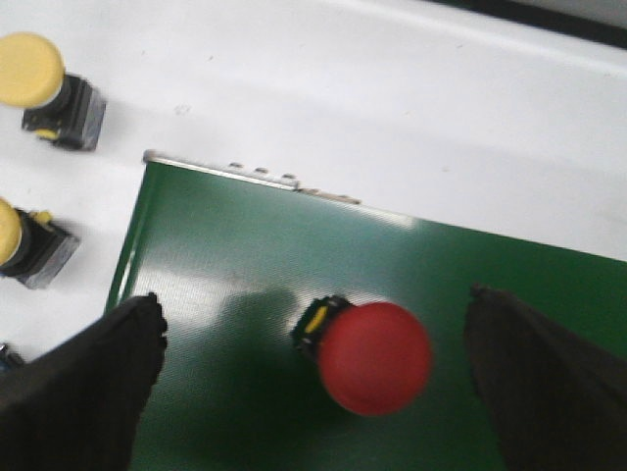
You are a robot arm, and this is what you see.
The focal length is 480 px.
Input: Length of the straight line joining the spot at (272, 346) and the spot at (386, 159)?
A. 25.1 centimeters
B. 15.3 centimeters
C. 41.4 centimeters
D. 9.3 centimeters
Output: B
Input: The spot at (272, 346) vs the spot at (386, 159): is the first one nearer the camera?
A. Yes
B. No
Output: A
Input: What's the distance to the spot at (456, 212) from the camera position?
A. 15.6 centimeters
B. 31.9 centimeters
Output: B
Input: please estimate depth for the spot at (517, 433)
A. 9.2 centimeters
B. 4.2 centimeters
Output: A
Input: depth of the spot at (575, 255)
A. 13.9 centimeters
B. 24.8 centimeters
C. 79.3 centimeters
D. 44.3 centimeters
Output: B
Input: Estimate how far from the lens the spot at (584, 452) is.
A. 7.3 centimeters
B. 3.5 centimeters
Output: A
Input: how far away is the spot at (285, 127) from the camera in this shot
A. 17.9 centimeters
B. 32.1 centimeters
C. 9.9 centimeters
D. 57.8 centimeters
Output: B
